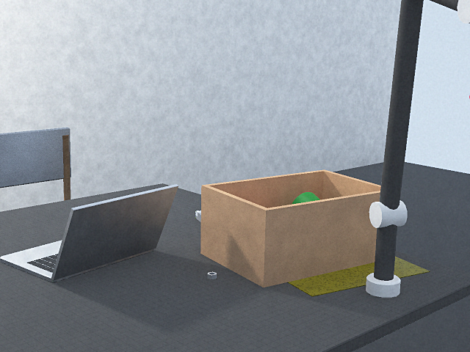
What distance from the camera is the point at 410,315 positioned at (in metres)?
1.417

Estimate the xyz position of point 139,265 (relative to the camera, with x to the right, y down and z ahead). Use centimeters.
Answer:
(-22.0, 20.6, 164.0)

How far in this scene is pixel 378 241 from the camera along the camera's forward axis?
57.97 inches

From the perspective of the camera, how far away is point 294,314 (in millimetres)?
1389

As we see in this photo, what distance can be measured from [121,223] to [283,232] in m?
0.360

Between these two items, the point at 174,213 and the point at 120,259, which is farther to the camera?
the point at 174,213

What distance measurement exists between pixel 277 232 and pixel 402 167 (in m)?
0.293

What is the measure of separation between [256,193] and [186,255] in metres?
0.232

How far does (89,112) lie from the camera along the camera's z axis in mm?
4507

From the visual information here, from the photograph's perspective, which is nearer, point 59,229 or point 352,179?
point 352,179

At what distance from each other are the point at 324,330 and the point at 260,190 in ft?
1.741

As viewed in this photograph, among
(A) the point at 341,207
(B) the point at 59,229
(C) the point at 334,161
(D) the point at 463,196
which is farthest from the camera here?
(C) the point at 334,161

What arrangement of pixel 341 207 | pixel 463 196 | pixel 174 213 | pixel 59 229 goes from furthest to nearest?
pixel 463 196
pixel 174 213
pixel 59 229
pixel 341 207

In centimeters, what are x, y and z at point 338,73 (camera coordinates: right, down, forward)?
(88.1, -86.9, 606.3)

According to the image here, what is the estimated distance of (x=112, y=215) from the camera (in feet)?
5.050

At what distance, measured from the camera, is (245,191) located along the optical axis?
175.2 centimetres

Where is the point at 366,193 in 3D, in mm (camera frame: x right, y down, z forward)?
(303, 41, 1641)

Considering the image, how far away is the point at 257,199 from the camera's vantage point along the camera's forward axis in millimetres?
1777

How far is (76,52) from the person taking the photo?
437.6 centimetres

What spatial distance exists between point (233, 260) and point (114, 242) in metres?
0.270

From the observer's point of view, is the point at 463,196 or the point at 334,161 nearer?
the point at 463,196

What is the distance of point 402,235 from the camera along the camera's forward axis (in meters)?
4.413

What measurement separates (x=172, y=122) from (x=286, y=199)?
3.213m
